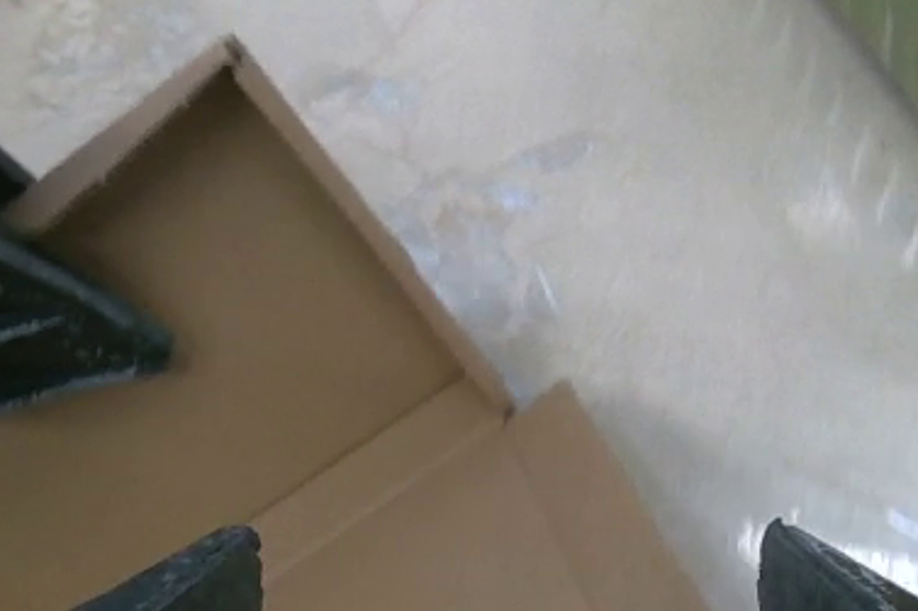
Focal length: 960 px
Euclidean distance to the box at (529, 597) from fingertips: 13 cm.
